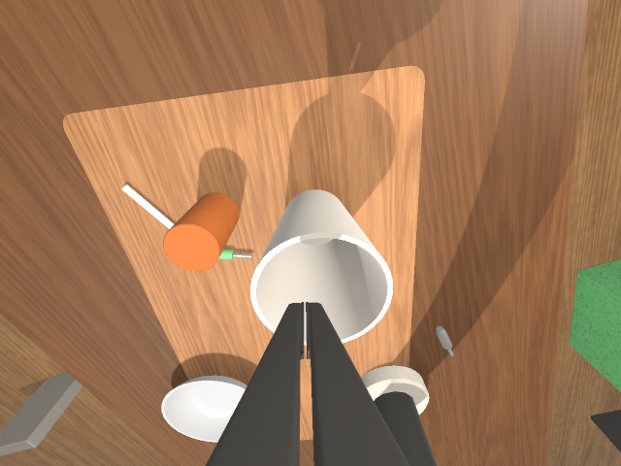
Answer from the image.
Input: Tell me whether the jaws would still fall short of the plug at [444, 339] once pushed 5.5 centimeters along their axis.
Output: Yes
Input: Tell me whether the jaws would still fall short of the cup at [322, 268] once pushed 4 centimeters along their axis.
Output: Yes
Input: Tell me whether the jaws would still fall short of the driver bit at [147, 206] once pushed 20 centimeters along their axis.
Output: No
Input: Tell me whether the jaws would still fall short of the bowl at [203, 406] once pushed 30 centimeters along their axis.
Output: No
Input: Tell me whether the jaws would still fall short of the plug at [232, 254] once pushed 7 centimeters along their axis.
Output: Yes
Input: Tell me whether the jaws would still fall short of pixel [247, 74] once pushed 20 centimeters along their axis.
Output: No
